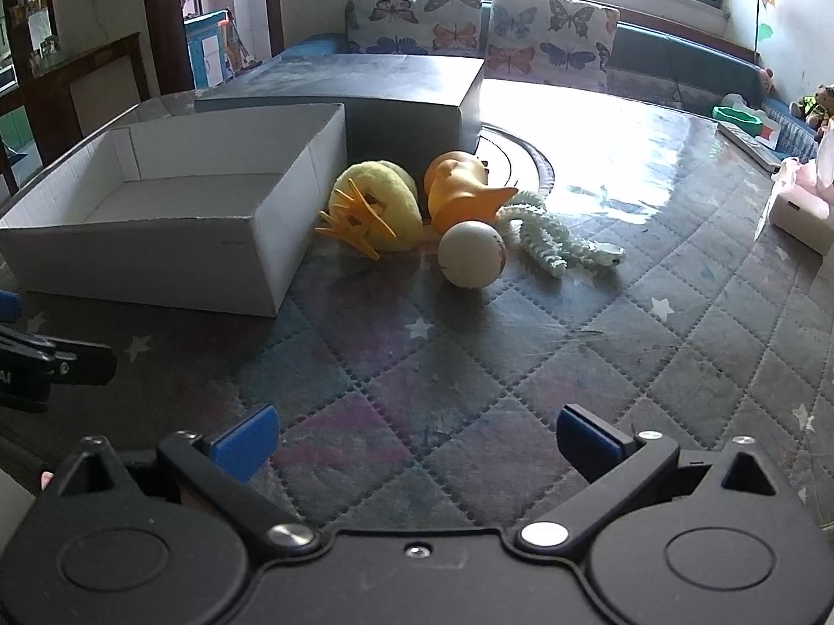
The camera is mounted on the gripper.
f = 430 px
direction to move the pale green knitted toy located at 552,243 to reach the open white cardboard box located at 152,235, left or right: left
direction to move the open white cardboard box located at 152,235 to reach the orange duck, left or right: right
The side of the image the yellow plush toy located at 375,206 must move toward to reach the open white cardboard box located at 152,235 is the left.
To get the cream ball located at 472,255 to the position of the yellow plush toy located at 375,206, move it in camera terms 5.5 cm left, 3.3 cm up and 2.4 cm forward.
